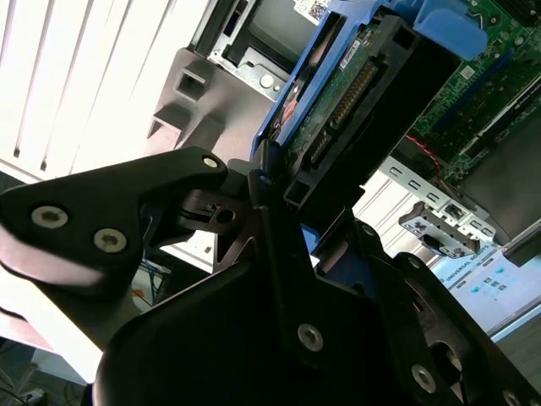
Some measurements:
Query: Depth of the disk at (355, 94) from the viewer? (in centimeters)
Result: 11
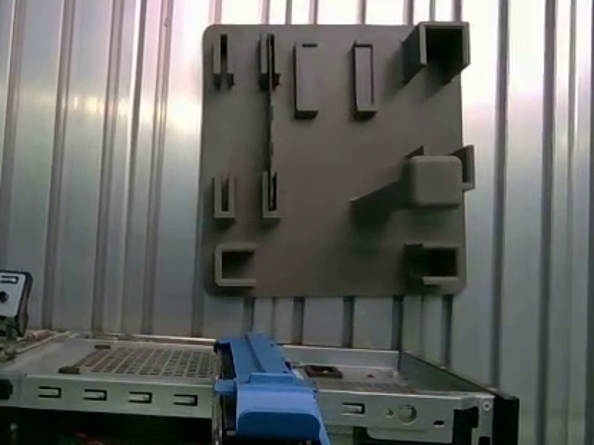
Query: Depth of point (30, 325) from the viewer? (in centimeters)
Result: 42
